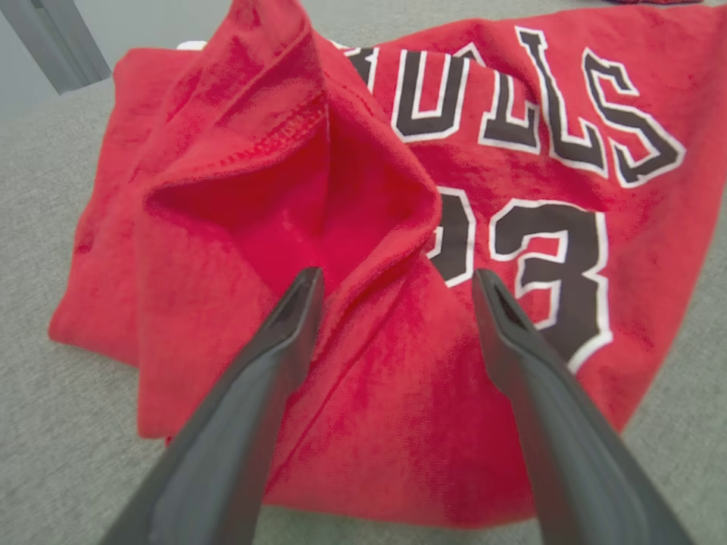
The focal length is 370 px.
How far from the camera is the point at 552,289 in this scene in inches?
4.75

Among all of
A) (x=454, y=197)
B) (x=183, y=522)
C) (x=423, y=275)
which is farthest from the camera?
(x=454, y=197)

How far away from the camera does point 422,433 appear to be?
105 millimetres

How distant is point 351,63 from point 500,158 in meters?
0.070

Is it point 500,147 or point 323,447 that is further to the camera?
point 500,147

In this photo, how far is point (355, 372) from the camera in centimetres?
11.0

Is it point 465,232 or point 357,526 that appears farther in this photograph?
point 465,232

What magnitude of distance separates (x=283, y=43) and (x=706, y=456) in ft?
0.617

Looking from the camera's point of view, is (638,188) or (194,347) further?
(638,188)

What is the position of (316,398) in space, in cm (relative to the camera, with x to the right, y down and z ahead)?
(-1.3, 3.5, 10.4)

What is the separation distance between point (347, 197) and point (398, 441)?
0.077 m

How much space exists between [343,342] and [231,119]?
7.3 cm

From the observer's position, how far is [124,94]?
0.141m

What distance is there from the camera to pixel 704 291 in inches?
5.73

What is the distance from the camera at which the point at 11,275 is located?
0.509ft

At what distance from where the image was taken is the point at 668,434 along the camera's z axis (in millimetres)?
118

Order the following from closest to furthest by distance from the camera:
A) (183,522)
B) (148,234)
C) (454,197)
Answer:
(183,522), (148,234), (454,197)

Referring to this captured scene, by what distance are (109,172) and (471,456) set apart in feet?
0.493

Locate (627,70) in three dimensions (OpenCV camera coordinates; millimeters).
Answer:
(117, -90, 151)

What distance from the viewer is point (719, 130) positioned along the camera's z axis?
12.9 cm

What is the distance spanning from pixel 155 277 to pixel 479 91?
5.11 inches

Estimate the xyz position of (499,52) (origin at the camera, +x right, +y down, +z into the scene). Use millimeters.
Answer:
(57, -91, 146)

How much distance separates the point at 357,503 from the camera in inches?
3.96
